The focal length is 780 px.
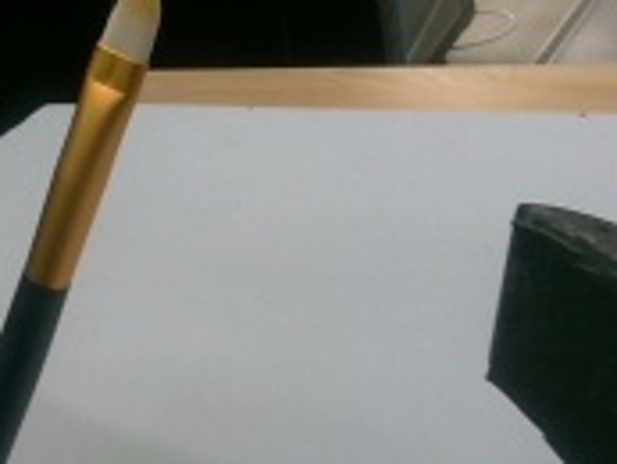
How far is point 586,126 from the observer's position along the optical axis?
1.375 feet

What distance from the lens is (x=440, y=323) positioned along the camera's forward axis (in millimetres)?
319

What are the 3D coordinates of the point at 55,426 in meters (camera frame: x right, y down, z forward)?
(-0.105, 0.081, 0.306)

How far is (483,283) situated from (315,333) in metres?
0.07

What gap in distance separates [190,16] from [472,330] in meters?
1.32

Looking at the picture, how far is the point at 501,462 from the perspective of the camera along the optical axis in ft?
0.85

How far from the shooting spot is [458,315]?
0.32 meters

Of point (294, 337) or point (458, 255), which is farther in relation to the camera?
point (458, 255)

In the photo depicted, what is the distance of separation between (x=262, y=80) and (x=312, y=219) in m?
0.24

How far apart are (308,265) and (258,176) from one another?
0.10 meters

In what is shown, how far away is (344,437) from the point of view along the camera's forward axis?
0.28 meters

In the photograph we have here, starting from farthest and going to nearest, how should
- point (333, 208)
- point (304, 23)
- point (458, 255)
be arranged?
point (304, 23), point (333, 208), point (458, 255)

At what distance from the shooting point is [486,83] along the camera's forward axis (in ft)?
1.72

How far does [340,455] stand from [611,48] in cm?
191.5

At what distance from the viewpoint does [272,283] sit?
1.181 feet

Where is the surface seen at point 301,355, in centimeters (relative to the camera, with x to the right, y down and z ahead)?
(-0.4, 5.0, 31.7)

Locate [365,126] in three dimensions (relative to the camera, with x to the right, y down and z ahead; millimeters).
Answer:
(31, -60, 469)

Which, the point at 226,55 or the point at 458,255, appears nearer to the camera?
the point at 458,255

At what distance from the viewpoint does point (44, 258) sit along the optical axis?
11.1 centimetres

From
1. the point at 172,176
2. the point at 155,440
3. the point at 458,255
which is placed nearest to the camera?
the point at 155,440

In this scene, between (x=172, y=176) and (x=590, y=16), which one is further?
(x=590, y=16)

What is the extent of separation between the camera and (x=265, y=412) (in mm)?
294

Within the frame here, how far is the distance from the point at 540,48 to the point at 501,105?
168.8cm
